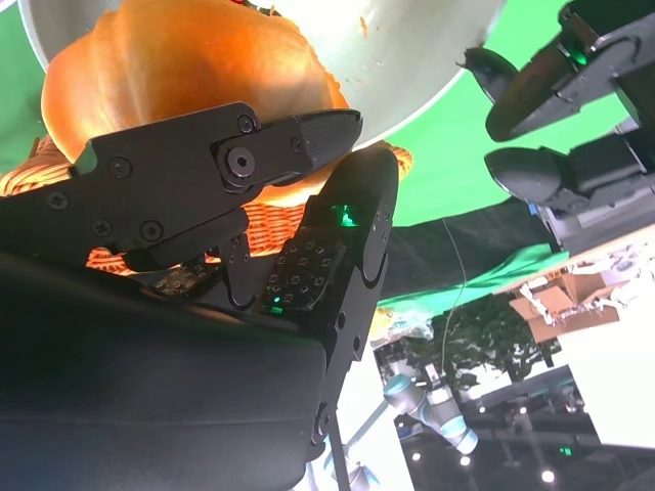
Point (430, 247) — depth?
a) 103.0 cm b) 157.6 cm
a)
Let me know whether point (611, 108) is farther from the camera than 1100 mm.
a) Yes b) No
b)
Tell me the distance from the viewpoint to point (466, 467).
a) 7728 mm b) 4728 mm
b)
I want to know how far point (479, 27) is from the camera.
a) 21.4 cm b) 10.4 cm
a)
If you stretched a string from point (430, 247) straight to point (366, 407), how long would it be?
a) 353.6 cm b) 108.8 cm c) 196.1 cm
b)
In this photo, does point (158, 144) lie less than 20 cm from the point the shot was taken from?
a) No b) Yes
b)
